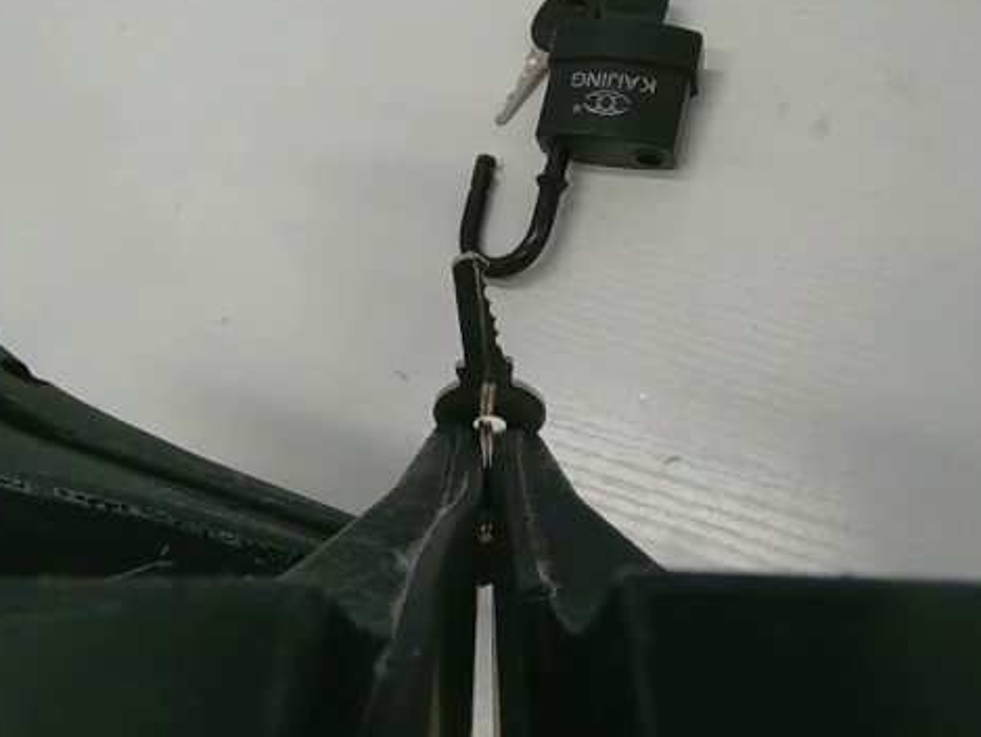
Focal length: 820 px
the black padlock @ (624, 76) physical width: 0.053 m
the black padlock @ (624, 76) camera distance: 0.299 m
